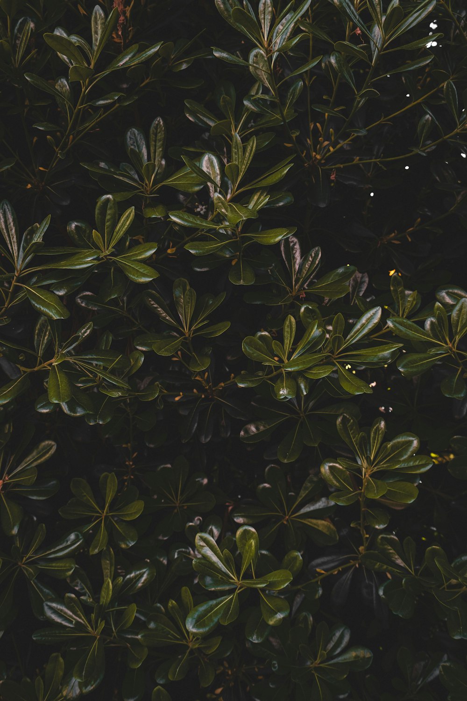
1. What's farther from the viewpoint: the green leaf at (207, 615) or pixel (19, 570)?
A. pixel (19, 570) B. the green leaf at (207, 615)
A
2. How far back from the lens is pixel (422, 237)?
A. 20.7in B. 204.2in C. 95.2in D. 44.4in
D
3. How far is the green leaf at (207, 615) from pixel (422, 237)?
A. 46.7in B. 66.2in C. 23.2in D. 32.9in
C
4. Depth reading at pixel (222, 369)?
A. 10.6in B. 5.3in C. 21.3in D. 42.8in
D
5. I need the actual distance from pixel (222, 369) to pixel (54, 469), not the on-screen one.
A. 20.0in B. 10.5in C. 72.6in D. 38.1in
B
6. Range to pixel (54, 469)?
A. 85.0in B. 43.2in C. 167.1in D. 328.6in
B
